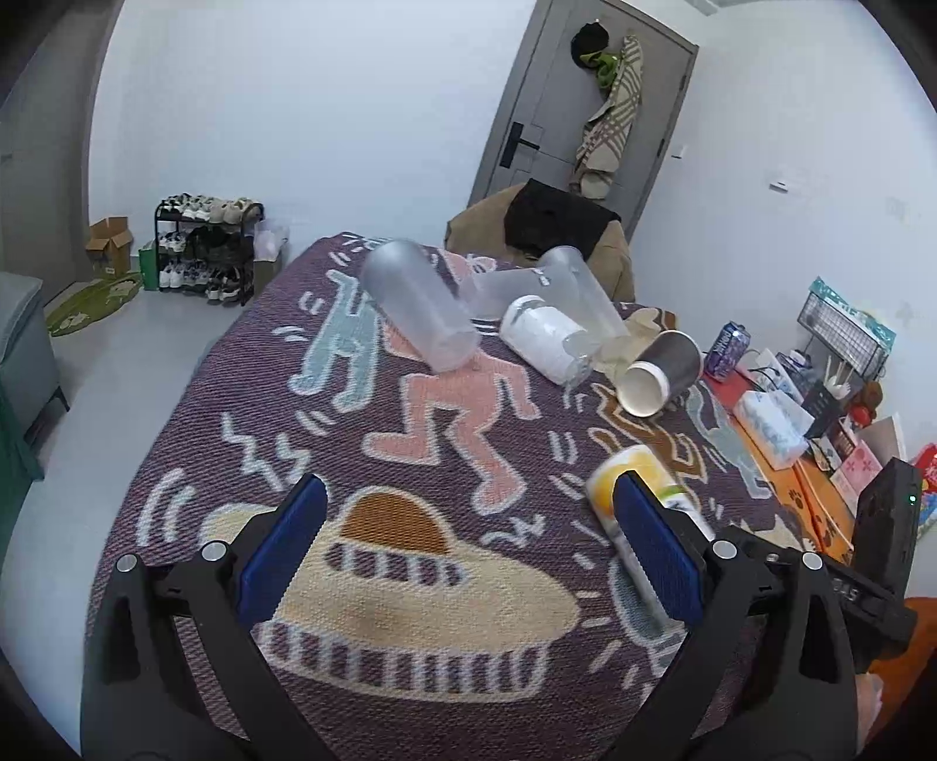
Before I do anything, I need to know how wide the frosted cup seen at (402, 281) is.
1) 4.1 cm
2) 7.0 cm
2
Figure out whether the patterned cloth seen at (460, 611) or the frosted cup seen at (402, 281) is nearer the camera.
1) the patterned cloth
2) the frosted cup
1
